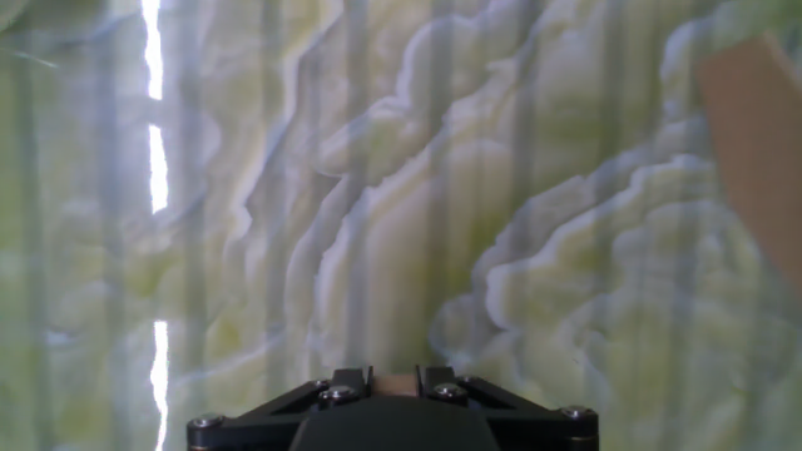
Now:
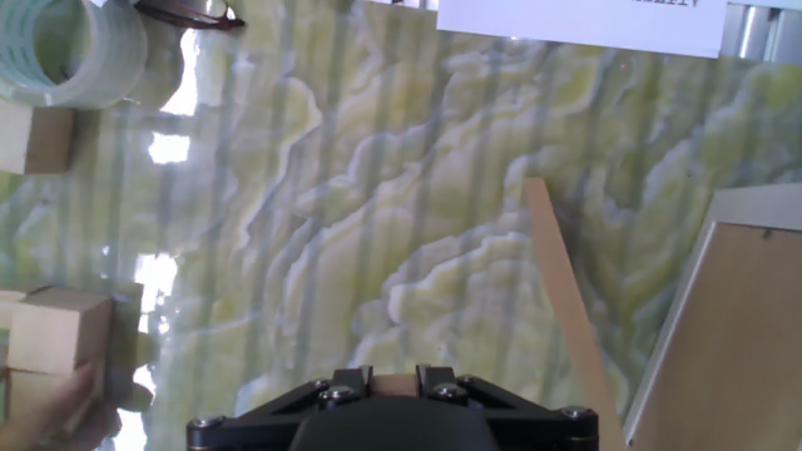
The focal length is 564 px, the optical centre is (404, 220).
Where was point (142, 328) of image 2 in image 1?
[100, 383]
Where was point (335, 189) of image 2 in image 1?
[379, 123]
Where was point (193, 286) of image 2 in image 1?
[171, 306]
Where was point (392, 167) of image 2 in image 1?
[470, 72]
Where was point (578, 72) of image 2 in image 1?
out of view
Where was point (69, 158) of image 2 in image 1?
out of view
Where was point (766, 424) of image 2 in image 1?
out of view
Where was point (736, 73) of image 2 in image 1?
out of view
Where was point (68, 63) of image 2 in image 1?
out of view
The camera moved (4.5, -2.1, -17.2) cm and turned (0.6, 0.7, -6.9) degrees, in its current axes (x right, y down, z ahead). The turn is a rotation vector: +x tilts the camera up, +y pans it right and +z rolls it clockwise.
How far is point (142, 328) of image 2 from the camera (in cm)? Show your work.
Same point in image 1: (100, 383)
Lens distortion: small
Corrected for the turn = (100, 383) rotated by (-0.6, -0.7, 6.9) degrees = (72, 352)
Shift in x = 72 − 142 = -70 px
Pixels from centre = 72 − 404 = -332 px
Depth = (focal length × move right − pixels from centre × move ahead) ÷ shift = (564 × 4.5 − (-332) × (-17.2)) ÷ (-70) = (2538 − 5710.4) ÷ (-70) = -3172.4 ÷ (-70) = 45.3 cm
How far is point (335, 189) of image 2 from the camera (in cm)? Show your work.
Same point in image 1: (379, 123)
Lens distortion: small
Corrected for the turn = (379, 123) rotated by (-0.6, -0.7, 6.9) degrees = (384, 126)
Shift in y = 126 − 189 = -63 px
Pixels from centre = 126 − 220 = -94 px
Depth = (focal length × move down − pixels from centre × move ahead) ÷ shift = (564 × (-2.1) − (-94) × (-17.2)) ÷ (-63) = (-1184.4 − 1616.8) ÷ (-63) = -2801.2 ÷ (-63) = 44.5 cm
